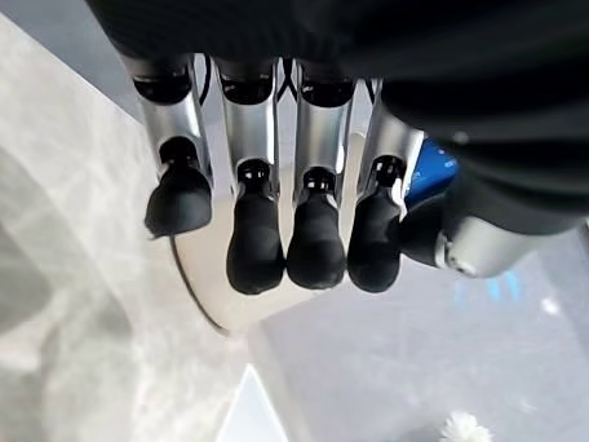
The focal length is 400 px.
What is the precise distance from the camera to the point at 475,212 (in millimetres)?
83

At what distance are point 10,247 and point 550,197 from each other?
12.1cm

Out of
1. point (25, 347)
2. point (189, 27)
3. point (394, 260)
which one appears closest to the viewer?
point (189, 27)

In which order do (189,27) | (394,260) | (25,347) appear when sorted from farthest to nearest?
(394,260) → (25,347) → (189,27)

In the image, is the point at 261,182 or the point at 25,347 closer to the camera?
the point at 25,347

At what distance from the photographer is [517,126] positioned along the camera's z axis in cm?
5.8

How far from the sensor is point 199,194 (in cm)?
11.9

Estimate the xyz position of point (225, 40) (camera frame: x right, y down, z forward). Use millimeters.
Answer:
(-12, -32, 73)

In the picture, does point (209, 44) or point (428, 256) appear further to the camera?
point (428, 256)

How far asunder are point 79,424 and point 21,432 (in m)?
0.018

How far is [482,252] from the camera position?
0.306 feet

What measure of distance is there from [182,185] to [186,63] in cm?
3.4

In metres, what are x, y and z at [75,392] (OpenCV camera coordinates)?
(-0.057, 0.045, 0.104)

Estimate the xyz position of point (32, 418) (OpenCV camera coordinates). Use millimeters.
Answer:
(-58, 44, 88)

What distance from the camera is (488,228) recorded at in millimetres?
85

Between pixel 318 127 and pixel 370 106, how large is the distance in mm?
327

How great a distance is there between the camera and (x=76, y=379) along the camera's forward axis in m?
0.107

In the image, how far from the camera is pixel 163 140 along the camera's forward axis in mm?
123

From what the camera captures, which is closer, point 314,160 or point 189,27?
point 189,27

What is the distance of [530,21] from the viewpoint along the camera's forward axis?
4.8 cm

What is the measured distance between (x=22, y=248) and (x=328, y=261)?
8.3cm

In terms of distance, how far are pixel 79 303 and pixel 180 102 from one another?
6.7 centimetres

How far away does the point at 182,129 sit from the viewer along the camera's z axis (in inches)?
4.87
